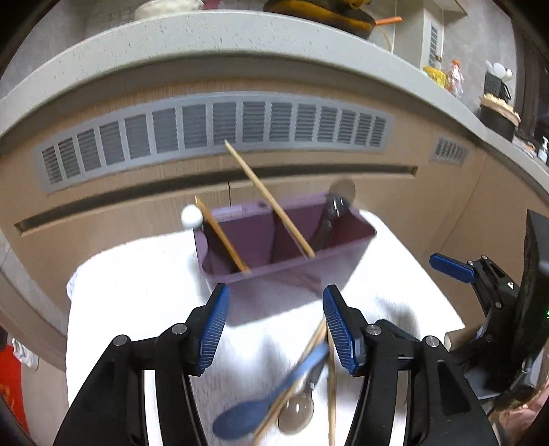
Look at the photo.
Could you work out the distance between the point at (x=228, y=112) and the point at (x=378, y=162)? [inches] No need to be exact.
11

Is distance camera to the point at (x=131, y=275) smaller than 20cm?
Nope

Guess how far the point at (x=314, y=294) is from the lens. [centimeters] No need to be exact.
24

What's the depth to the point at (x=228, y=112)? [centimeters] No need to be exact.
23

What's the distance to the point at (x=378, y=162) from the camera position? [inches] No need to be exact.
14

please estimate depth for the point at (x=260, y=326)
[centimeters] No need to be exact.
23

